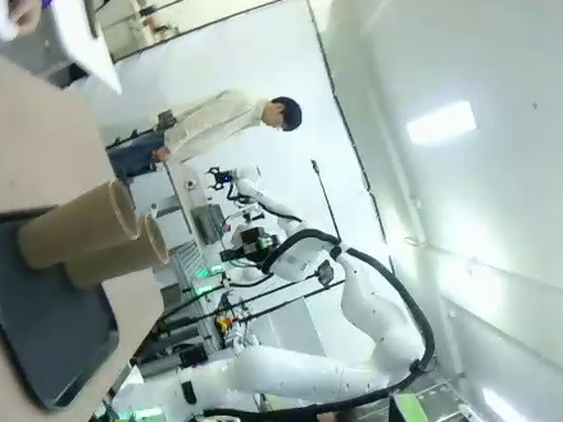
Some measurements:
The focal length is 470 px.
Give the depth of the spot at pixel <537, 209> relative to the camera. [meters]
2.470 m
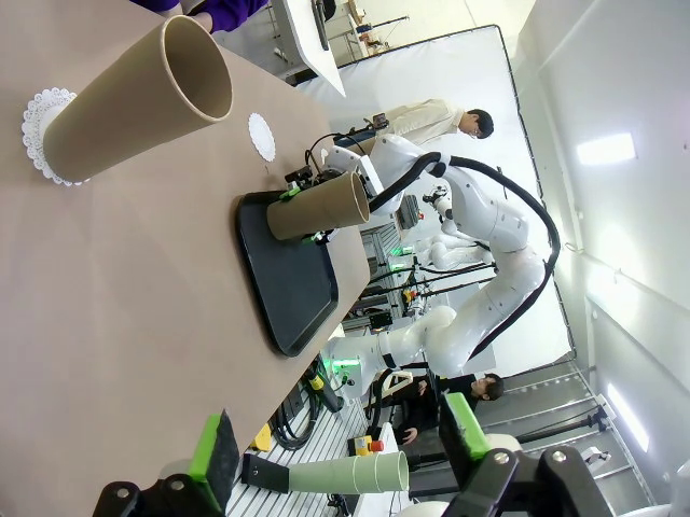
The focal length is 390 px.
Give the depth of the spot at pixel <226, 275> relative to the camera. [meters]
0.496 m
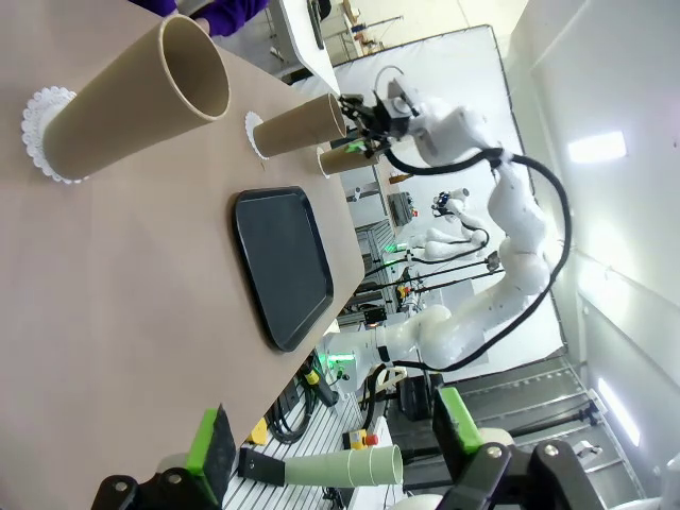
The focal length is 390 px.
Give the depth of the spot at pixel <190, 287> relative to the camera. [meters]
0.419 m
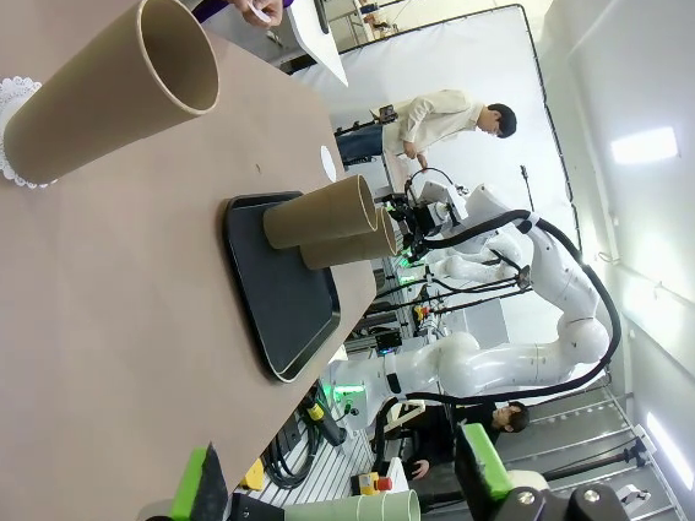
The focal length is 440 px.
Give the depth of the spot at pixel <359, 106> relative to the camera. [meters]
3.332 m
